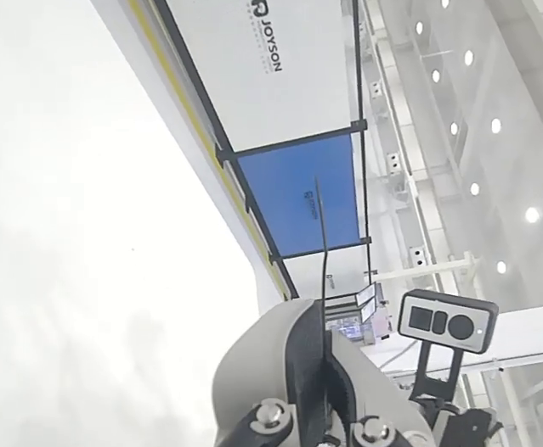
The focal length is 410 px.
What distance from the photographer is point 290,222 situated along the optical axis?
3.381 m

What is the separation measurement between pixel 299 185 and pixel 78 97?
2741mm

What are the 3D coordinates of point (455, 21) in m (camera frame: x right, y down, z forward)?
(2.650, -2.799, 6.125)

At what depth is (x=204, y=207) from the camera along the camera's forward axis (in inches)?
24.46

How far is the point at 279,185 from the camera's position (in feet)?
10.187

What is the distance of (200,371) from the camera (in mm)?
460

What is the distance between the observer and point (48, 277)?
0.904 feet

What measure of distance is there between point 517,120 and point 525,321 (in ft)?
8.991

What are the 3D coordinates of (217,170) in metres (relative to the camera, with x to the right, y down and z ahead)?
(-0.358, -0.342, 2.961)

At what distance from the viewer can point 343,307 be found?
399.4 centimetres

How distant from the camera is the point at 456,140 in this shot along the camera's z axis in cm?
589.4

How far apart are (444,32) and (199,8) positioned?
5.267 metres

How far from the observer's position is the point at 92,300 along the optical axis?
31.0 centimetres

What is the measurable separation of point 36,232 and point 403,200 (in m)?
5.825

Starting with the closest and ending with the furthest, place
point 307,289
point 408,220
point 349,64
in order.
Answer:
point 349,64, point 307,289, point 408,220

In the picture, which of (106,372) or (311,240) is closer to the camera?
(106,372)

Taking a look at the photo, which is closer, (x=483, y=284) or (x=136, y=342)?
(x=136, y=342)
